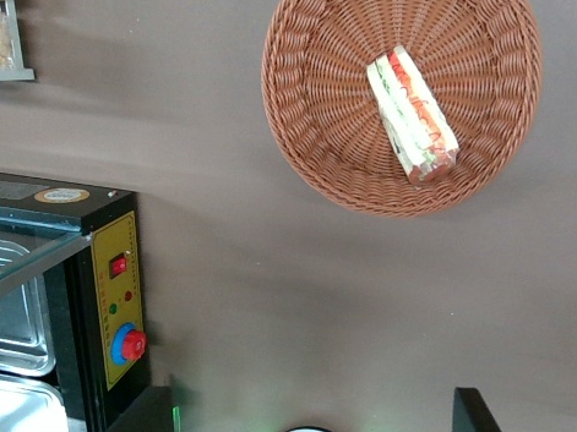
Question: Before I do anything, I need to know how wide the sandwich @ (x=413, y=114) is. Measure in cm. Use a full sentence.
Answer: The width of the sandwich @ (x=413, y=114) is 5.7 cm.

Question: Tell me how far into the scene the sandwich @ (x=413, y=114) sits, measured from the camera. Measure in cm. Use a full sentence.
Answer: The range from the camera to the sandwich @ (x=413, y=114) is 47.0 cm.

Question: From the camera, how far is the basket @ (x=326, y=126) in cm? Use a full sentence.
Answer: In this image, the depth of the basket @ (x=326, y=126) is roughly 56.8 cm.

